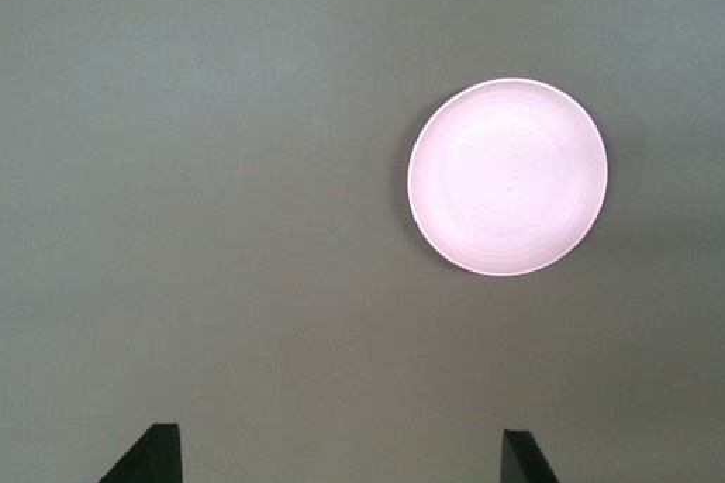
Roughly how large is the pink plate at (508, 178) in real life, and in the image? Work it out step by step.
Actual size ≈ 19.9 cm
Opposite edges: (435, 249), (579, 105)
Size in pixels = √((579 - 435)² + (249 - 105)²) = 204 px
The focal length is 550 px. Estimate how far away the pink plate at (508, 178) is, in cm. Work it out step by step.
Depth = focal length × actual size / size in pixels = 550 × 19.9 / 204 = 53.7 cm
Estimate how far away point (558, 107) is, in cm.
53.3
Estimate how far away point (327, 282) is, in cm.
61.5
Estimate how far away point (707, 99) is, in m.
0.539
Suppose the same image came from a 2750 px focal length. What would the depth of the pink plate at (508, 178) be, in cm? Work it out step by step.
Depth = focal length × actual size / size in pixels = 2750 × 19.9 / 204 = 268.3 cm
